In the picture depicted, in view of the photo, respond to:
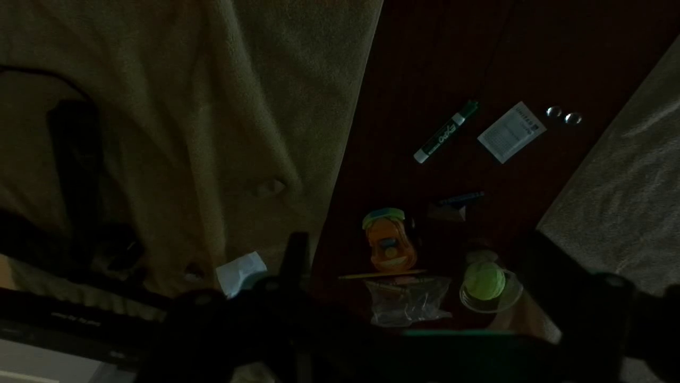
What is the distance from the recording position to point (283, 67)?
556 millimetres

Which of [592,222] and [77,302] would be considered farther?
[77,302]

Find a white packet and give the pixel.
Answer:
[511,132]

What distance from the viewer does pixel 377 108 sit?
1.917 feet

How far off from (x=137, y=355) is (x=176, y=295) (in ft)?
0.54

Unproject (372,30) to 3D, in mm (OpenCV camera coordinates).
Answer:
(40, -221, 527)

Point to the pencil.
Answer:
[382, 274]

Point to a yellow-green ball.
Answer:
(485, 281)

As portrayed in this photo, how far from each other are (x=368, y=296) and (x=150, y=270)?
0.43 meters

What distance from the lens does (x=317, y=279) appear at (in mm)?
772

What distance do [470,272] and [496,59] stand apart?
326 millimetres

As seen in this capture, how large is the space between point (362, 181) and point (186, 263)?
36.3 centimetres

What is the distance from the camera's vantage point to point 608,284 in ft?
0.38

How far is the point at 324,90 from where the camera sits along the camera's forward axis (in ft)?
1.87

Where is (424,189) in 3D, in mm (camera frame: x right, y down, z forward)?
(137, -8, 650)

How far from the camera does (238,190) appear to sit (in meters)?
0.67

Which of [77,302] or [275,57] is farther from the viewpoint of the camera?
[77,302]

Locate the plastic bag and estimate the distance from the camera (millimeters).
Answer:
(408, 300), 737 millimeters

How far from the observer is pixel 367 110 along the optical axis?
0.59m

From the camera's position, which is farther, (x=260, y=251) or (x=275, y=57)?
(x=260, y=251)

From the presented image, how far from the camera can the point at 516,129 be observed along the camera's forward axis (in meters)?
0.58
